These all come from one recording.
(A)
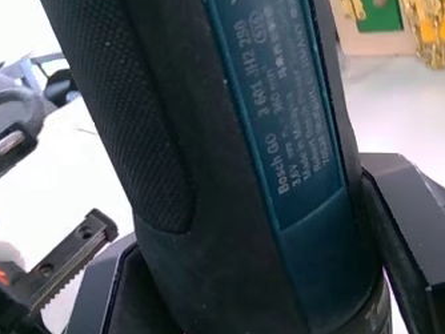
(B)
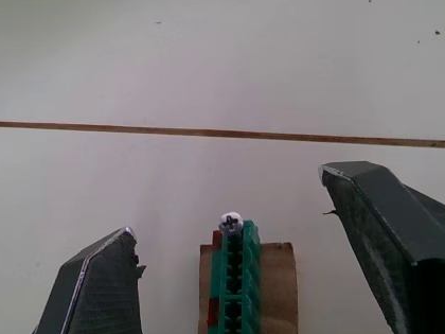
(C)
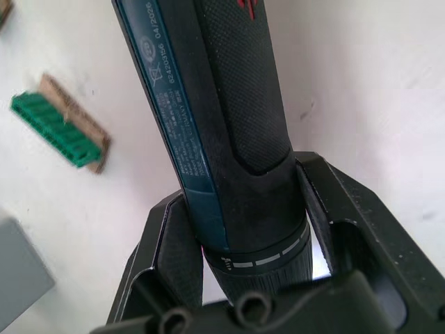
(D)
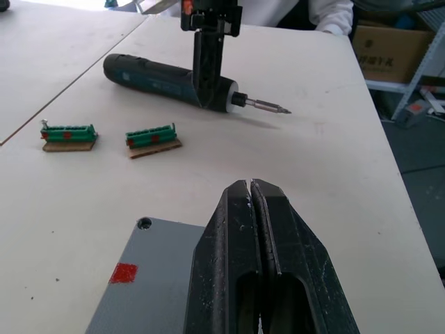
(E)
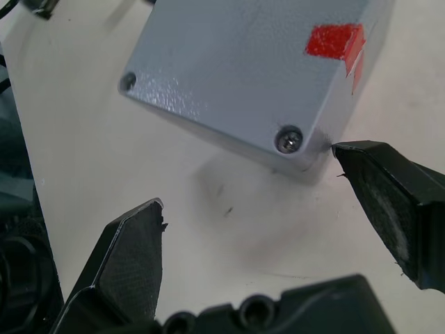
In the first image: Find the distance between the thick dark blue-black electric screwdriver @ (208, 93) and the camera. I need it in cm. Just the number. 5.7
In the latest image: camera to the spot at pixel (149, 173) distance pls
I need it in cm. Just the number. 13.5
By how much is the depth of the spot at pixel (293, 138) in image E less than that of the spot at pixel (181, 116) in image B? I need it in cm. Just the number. 9.2
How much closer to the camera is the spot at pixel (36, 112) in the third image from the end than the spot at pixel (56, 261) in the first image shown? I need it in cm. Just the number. 5.8
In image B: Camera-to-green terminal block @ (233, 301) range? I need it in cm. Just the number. 10.2
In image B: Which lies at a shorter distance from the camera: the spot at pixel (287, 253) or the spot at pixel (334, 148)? spot at pixel (287, 253)
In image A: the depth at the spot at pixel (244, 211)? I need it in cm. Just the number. 6.3
